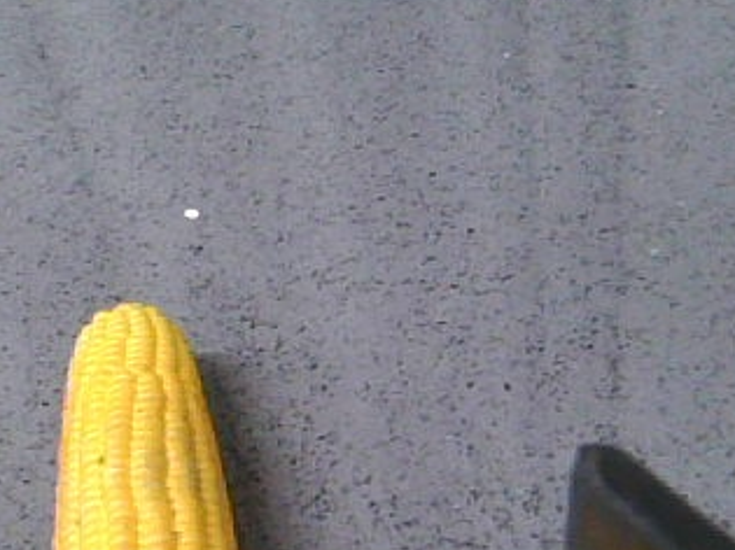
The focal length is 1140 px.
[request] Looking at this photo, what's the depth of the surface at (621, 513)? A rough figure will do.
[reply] 10 cm
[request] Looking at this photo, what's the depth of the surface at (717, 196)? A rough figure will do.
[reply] 44 cm
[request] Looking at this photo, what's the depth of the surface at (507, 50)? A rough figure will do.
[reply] 53 cm
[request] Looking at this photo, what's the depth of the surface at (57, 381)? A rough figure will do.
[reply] 40 cm
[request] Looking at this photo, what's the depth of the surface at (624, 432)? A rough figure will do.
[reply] 36 cm
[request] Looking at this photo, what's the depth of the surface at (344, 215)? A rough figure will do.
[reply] 45 cm
